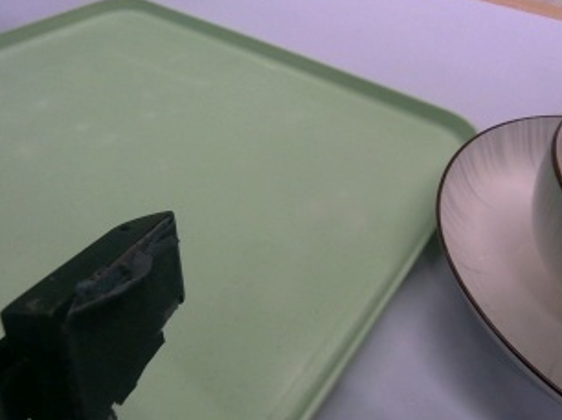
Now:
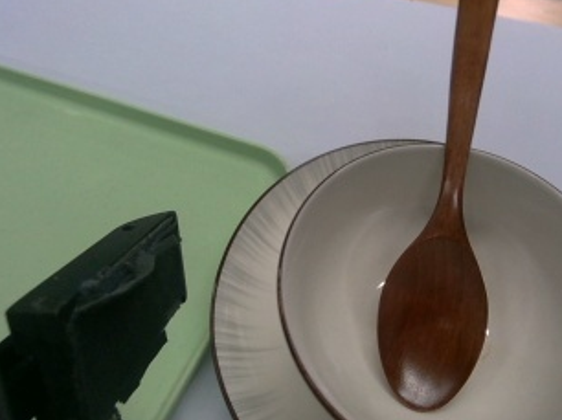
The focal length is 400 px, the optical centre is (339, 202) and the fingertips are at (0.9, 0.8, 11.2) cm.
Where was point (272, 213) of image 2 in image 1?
[475, 160]
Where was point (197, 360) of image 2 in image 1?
[412, 262]
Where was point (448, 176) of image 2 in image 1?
out of view
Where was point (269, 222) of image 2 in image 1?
[472, 168]
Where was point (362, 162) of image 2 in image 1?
out of view
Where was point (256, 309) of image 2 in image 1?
[464, 237]
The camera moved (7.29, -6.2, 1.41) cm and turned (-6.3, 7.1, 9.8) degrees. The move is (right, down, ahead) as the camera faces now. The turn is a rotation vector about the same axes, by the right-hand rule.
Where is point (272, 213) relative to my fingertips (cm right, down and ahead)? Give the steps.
In image 1: (475, 160)
Lens distortion: small
Without the rotation = (475, 160) rotated by (6.3, -7.1, -9.8) degrees = (411, 99)
Disparity in x = 411 − 272 = 139 px
Pixels from centre = 411 − 339 = 72 px
Depth = (focal length × move right − pixels from centre × move ahead) ÷ disparity = (400 × 7.29 − 72 × 1.41) ÷ 139 = (2916 − 101.52) ÷ 139 = 2814.48 ÷ 139 = 20.2 cm
Right of the camera = (x − centre x) × depth ÷ focal length = (272 − 339) × 20.2 ÷ 400 = -3.4 cm
Down from the camera = (y − centre y) × depth ÷ focal length = (213 − 202) × 20.2 ÷ 400 = 0.6 cm
From the fingertips = (right, down, depth) − fingertips = (-3.4, 0.6, 20.2) − (0.9, 0.8, 11.2) = (-4.3, -0.2, 9.0) cm
Between the fingers? no
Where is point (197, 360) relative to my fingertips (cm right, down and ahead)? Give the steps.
In image 1: (412, 262)
Lens distortion: small
Without the rotation = (412, 262) rotated by (6.3, -7.1, -9.8) degrees = (367, 208)
Disparity in x = 367 − 197 = 170 px
Pixels from centre = 367 − 339 = 28 px
Depth = (focal length × move right − pixels from centre × move ahead) ÷ disparity = (400 × 7.29 − 28 × 1.41) ÷ 170 = (2916 − 39.48) ÷ 170 = 2876.52 ÷ 170 = 16.9 cm
Right of the camera = (x − centre x) × depth ÷ focal length = (197 − 339) × 16.9 ÷ 400 = -6.0 cm
Down from the camera = (y − centre y) × depth ÷ focal length = (360 − 202) × 16.9 ÷ 400 = 6.7 cm
From the fingertips = (right, down, depth) − fingertips = (-6.0, 6.7, 16.9) − (0.9, 0.8, 11.2) = (-6.9, 5.9, 5.7) cm
Between the fingers? no
